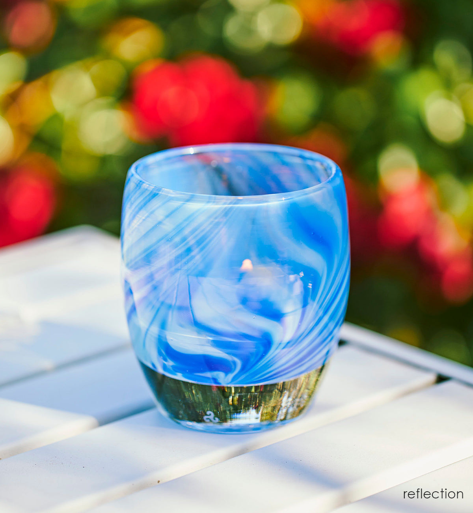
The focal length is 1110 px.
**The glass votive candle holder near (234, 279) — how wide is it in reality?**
0.078 metres

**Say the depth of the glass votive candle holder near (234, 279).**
0.376 metres

